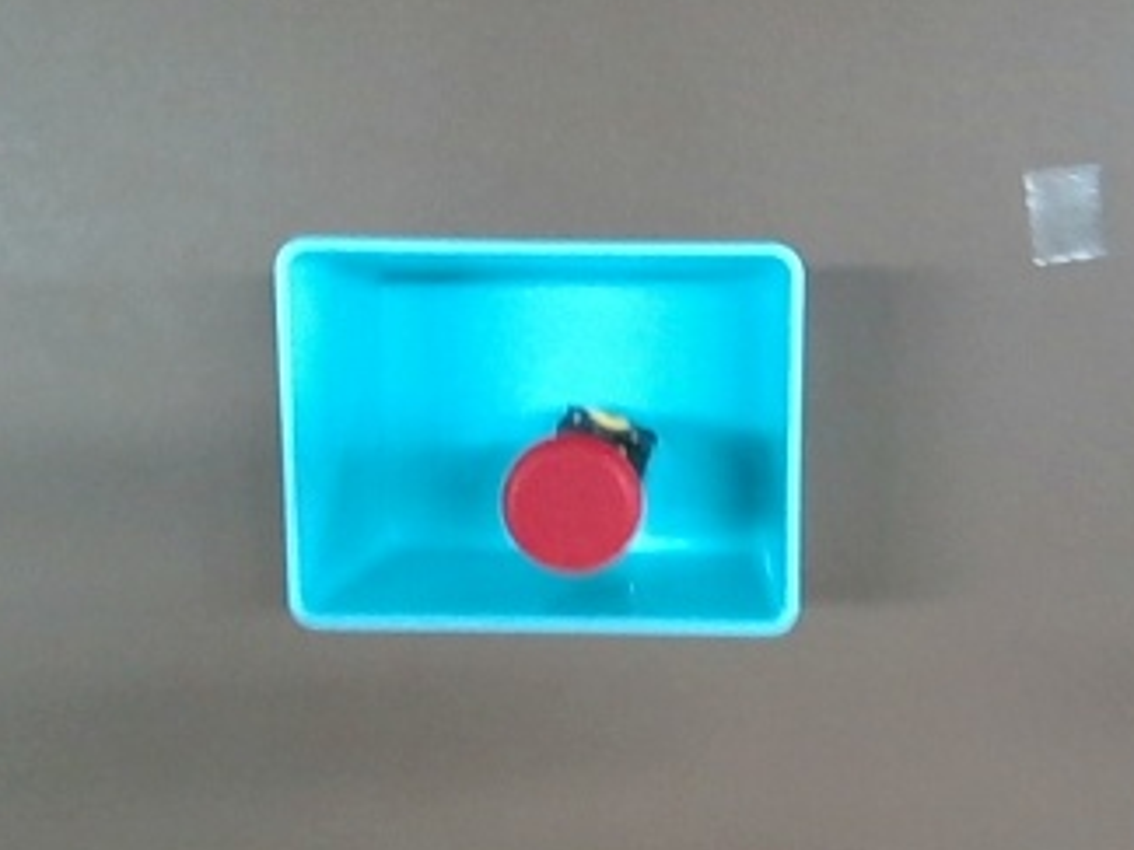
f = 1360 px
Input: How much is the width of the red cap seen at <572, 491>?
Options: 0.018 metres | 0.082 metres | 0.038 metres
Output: 0.038 metres
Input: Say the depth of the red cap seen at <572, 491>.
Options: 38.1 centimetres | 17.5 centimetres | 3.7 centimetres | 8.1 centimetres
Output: 38.1 centimetres
